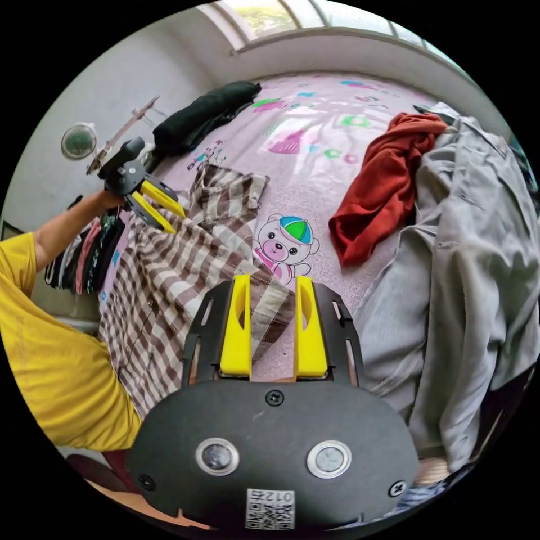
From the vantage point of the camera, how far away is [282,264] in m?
0.250

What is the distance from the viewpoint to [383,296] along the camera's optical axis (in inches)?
6.32

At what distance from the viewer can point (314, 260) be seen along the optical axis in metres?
0.236

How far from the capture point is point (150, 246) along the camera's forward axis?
326 millimetres

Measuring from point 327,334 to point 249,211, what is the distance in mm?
262

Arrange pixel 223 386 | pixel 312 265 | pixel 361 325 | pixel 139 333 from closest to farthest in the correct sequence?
pixel 223 386 < pixel 361 325 < pixel 312 265 < pixel 139 333

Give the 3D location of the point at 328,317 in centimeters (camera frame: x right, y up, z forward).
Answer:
(3.2, -2.4, 8.1)

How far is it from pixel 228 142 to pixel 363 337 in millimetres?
647

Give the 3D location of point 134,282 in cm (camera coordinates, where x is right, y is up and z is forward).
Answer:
(-41.1, -2.5, 37.1)

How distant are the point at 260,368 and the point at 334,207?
0.294m

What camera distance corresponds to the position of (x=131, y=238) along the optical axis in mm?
425

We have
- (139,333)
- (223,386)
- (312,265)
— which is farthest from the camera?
(139,333)

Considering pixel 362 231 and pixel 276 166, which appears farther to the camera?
pixel 276 166

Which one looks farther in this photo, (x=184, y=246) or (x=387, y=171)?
(x=184, y=246)

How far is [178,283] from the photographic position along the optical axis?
259 mm

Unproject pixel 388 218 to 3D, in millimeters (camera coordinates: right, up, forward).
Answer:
(161, 75, 168)

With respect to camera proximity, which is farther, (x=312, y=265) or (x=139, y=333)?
(x=139, y=333)

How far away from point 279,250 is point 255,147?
1.127 ft

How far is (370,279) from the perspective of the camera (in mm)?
202

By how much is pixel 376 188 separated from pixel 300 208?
135mm

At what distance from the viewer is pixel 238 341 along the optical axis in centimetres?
6.9

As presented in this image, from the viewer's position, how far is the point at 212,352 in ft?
0.208

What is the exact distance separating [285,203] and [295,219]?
0.142ft
